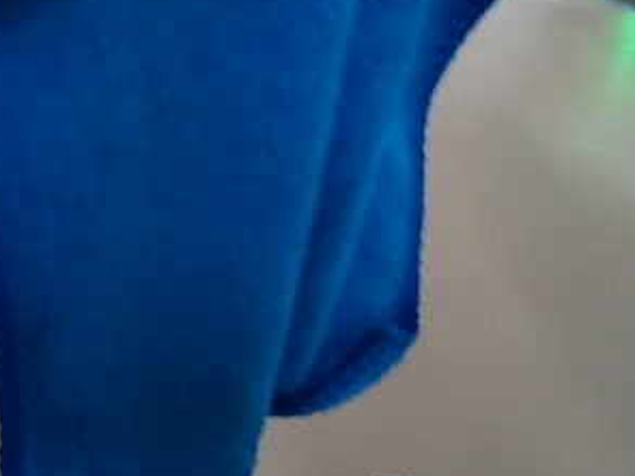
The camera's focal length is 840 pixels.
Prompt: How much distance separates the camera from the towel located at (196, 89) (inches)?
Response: 5.0

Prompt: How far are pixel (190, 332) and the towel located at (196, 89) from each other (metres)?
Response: 0.045

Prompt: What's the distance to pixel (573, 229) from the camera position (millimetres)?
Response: 537

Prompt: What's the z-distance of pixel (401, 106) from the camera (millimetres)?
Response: 147

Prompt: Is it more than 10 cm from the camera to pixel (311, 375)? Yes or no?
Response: Yes.

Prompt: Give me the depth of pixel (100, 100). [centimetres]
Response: 12.5

